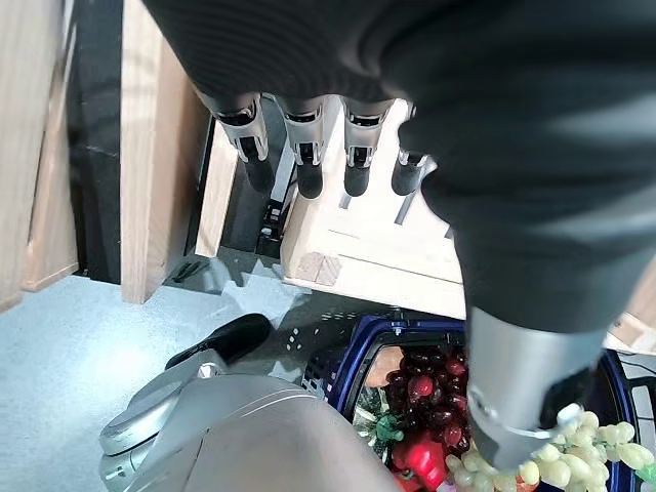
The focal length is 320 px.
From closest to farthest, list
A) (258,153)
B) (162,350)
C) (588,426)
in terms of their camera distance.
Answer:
(258,153) < (588,426) < (162,350)

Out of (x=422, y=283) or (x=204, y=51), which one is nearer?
(x=204, y=51)

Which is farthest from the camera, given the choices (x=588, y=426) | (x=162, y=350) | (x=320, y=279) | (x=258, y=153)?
(x=162, y=350)

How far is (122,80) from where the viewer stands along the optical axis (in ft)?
0.543

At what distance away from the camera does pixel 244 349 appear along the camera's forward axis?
0.632 meters

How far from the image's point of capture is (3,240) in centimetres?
15.9

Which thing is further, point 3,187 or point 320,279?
point 320,279

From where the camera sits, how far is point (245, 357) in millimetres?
680

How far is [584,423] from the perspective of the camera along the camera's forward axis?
41.7cm

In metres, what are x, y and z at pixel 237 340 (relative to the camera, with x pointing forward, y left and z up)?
(0.623, 0.190, -0.146)

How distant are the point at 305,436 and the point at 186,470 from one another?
2.55 inches

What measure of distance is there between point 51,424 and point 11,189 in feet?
2.113

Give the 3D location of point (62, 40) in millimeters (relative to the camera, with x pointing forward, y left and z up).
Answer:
(154, 133, 110)

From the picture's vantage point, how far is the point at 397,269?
0.329 meters

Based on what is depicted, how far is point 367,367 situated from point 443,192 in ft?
1.070

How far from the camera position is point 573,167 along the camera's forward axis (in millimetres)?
48

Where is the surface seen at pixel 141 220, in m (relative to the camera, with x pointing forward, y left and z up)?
(0.215, 0.129, 0.030)

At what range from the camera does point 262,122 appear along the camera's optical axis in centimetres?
12.6

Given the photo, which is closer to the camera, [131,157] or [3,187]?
[3,187]

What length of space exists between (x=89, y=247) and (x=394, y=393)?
0.442 metres

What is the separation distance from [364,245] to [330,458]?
216 mm

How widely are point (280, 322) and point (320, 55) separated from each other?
67.7cm

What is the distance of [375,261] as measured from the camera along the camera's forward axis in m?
0.326
